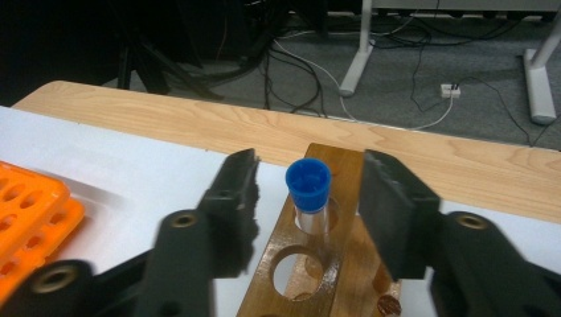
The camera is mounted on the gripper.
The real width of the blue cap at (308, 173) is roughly 15 mm.
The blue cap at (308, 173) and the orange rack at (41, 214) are 223 mm apart.
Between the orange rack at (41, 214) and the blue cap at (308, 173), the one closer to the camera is the blue cap.
